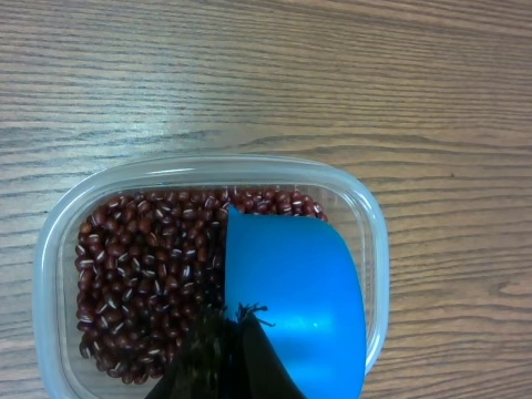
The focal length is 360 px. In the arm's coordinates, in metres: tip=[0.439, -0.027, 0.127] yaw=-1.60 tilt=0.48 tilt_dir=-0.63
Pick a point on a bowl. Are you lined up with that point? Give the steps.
Bowl: pixel (72, 377)
Going straight down, the gripper lands at: (187, 263)
Error right in the image: about -0.050 m
Error up in the image: about -0.040 m
Image right, in the arm's axes = (cos(yaw), sin(yaw)) = (cos(-1.60), sin(-1.60)) = (-0.029, -1.000)
Image up, in the arm's axes = (-sin(yaw), cos(yaw)) = (1.000, -0.029)
Move = error right * image right + error up * image up = -0.050 * (-0.029, -1.000) + (-0.040) * (1.000, -0.029) = (-0.039, 0.051) m
Goal = tip + move = (0.439, -0.027) + (-0.039, 0.051) = (0.400, 0.024) m
Distance to move = sqrt((-0.039)^2 + 0.051^2) = 0.064 m
Lined up (within 0.02 m)? 0.064 >= 0.02, so no
